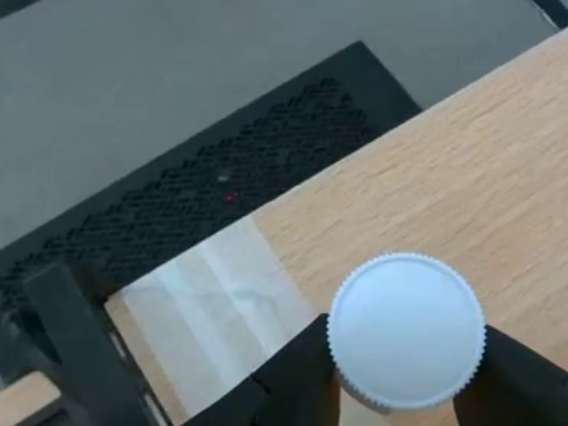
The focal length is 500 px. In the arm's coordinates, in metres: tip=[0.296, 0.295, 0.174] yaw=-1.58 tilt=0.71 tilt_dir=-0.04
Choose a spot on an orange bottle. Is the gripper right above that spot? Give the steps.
Orange bottle: pixel (405, 333)
Spot straight below the gripper: (393, 337)
Offset right in the picture ≈ -0.001 m
Offset up in the picture ≈ -0.004 m
Picture right, in the arm's axes = (cos(yaw), sin(yaw)) = (cos(-1.58), sin(-1.58)) = (-0.009, -1.000)
Picture up, in the arm's axes = (-sin(yaw), cos(yaw)) = (1.000, -0.009)
Move = offset right * picture right + offset up * picture up = -0.001 * (-0.009, -1.000) + (-0.004) * (1.000, -0.009) = (-0.004, 0.001) m
Target = tip + move = (0.296, 0.295) + (-0.004, 0.001) = (0.292, 0.296) m
Distance to move = sqrt((-0.004)^2 + 0.001^2) = 0.004 m
Lined up (within 0.02 m)? 0.004 < 0.02, so yes
